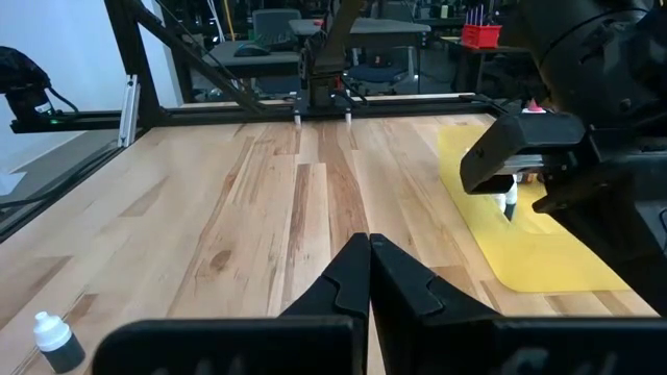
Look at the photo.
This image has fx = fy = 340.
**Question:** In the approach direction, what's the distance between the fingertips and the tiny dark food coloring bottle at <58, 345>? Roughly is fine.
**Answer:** Looks like 0.08 m.

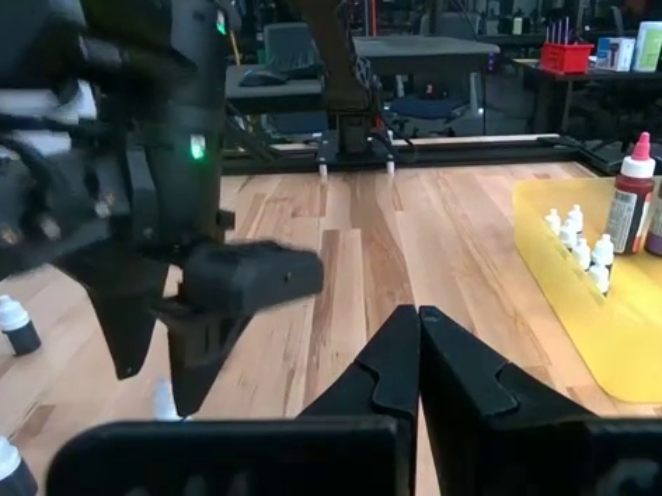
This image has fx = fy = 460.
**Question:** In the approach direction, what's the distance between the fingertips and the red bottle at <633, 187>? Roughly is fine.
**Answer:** Looks like 0.33 m.

